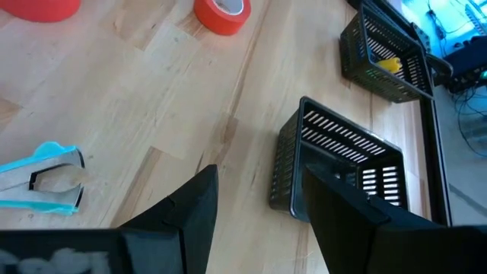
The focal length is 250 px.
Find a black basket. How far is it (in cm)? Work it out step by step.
Pixel: (373, 34)
Endpoints: (342, 32), (431, 94)
Apparent span = √((431 − 342)² + (94 − 32)²) = 108 px
True span ≈ 17.2 cm
Distance from the camera = focal length × true span / apparent span = 250 × 17.2 / 108 = 39.8 cm
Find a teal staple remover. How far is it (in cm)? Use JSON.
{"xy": [53, 156], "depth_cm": 15.2}
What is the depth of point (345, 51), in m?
0.38
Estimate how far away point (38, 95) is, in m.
0.18
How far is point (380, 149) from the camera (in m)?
0.28
